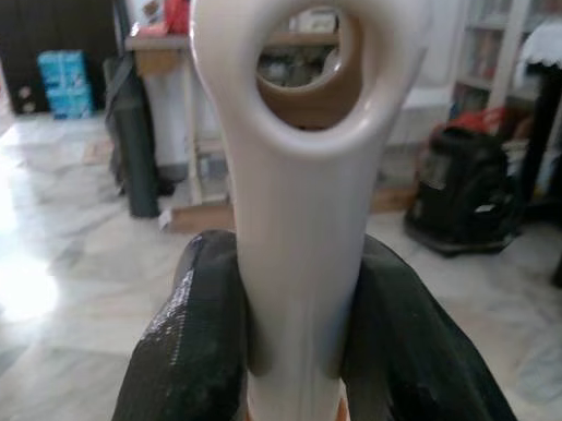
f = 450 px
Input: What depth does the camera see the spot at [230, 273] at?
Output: The camera is 2.9 inches from the spot at [230, 273].
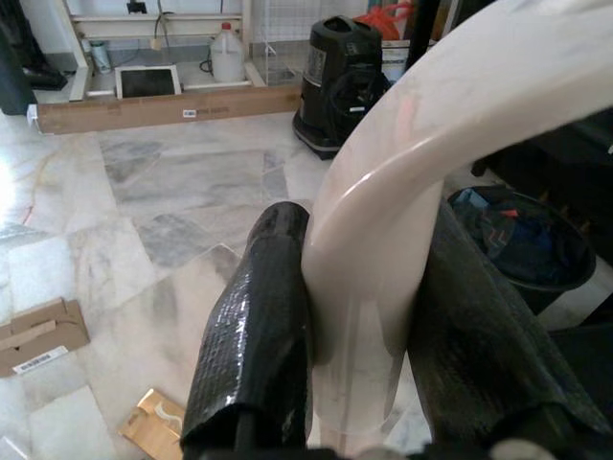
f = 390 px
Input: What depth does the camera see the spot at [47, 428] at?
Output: The camera is 27.8 inches from the spot at [47, 428].
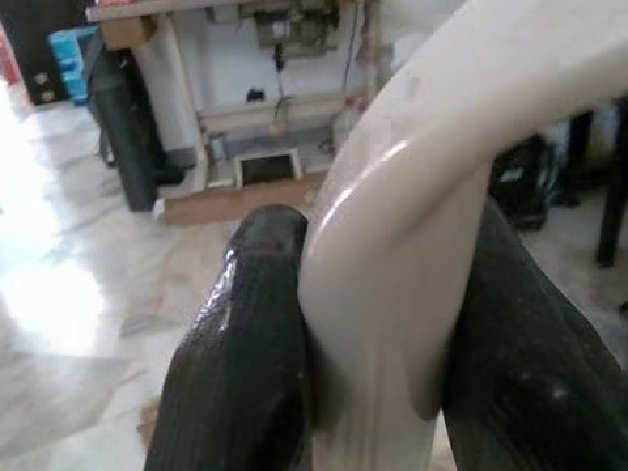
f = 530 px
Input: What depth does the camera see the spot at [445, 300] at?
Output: The camera is 2.6 inches from the spot at [445, 300].
